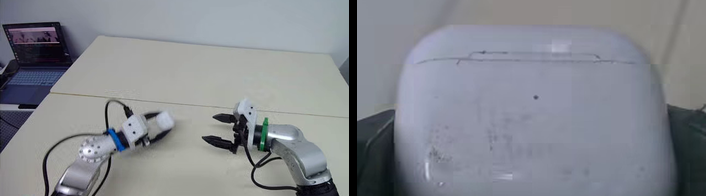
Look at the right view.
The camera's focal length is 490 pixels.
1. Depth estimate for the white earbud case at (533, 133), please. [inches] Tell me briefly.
The white earbud case at (533, 133) lies at roughly 3.2 in from the camera.
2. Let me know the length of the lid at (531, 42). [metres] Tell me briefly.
The real-world length of the lid at (531, 42) comes to approximately 0.043 m.
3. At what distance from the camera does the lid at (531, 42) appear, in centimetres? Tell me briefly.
Measured from the camera, the lid at (531, 42) is 9.2 cm away.
